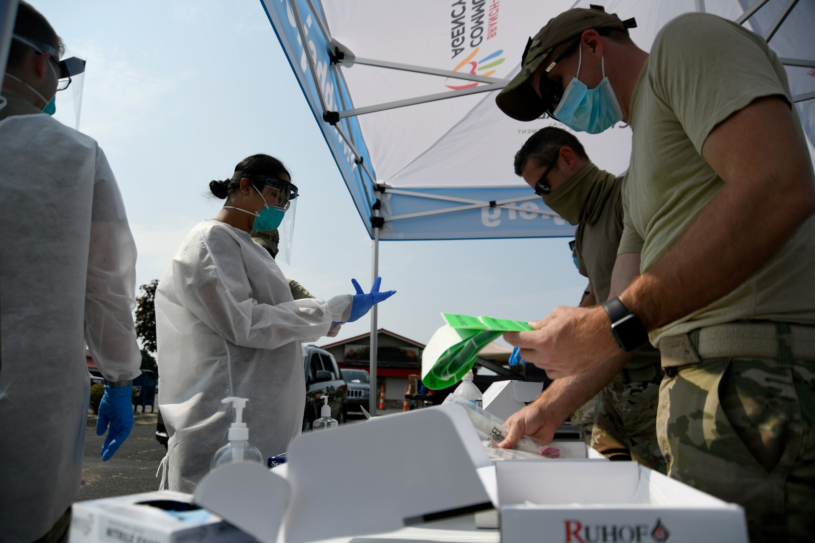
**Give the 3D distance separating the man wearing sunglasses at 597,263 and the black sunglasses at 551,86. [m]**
Just about 0.556 meters.

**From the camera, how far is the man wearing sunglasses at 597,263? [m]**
Approximately 1.489 meters.

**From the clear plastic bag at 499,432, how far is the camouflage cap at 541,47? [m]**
I'd say 0.690 meters.

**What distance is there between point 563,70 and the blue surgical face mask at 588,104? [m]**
It comes to 0.081 meters.

